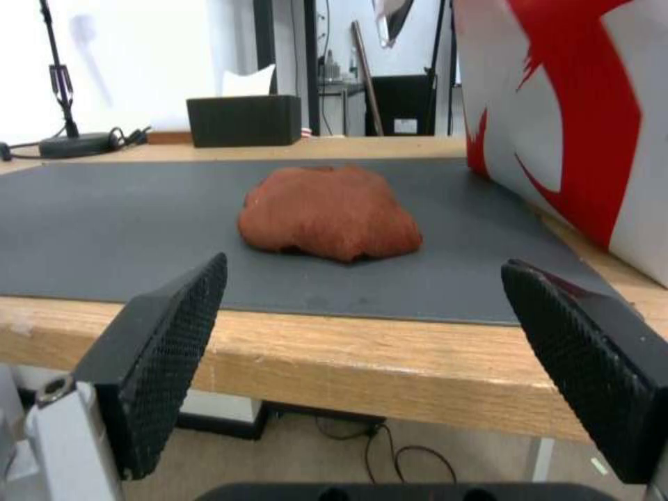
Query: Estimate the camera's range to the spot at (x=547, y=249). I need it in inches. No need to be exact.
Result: 13 in
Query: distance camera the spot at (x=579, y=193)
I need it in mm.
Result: 340 mm
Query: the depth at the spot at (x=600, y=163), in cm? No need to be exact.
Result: 31 cm
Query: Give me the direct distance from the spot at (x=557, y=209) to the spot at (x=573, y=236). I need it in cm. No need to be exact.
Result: 3 cm
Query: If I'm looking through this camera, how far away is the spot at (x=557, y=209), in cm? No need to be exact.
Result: 38 cm
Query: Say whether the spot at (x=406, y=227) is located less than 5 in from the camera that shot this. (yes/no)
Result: No
